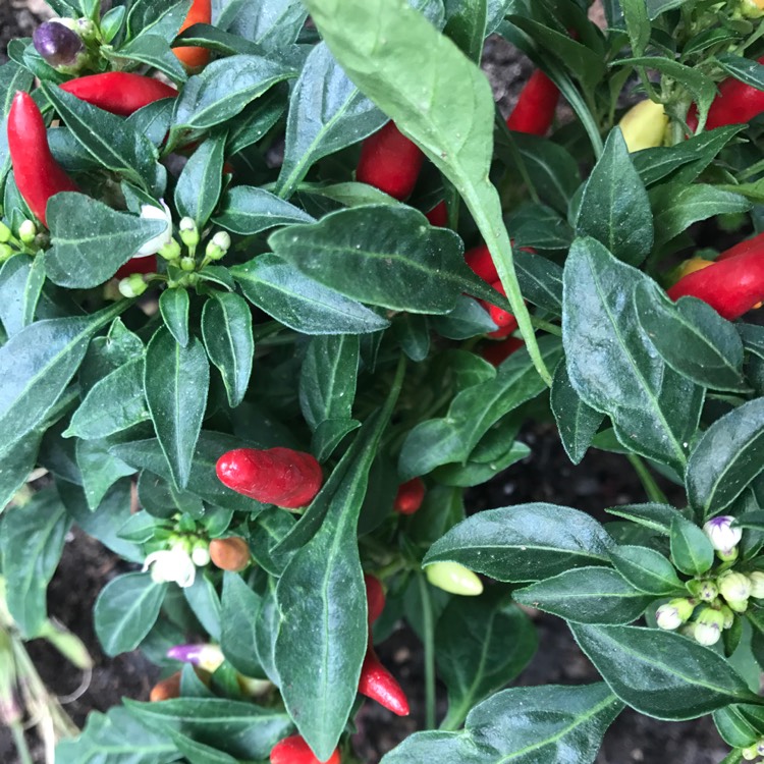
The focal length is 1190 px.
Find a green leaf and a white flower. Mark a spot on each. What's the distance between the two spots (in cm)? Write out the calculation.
Green leaf: pixel (623, 359), depth ~ 25.0 cm
White flower: pixel (162, 236), depth ~ 25.7 cm
Gap across the image ~ 10.2 cm
Depth gap = 25.7 - 25.0 = 0.7 cm
Total distance = sqrt(gap across the image**2 + depth gap**2) = sqrt(10.2**2 + 0.7**2) = 10.2 cm
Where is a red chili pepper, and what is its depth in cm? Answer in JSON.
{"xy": [34, 157], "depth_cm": 24.8}
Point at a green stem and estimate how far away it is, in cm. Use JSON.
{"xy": [427, 653], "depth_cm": 37.3}
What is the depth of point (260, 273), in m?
0.259
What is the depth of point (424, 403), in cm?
35.6
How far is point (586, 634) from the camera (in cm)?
26.1
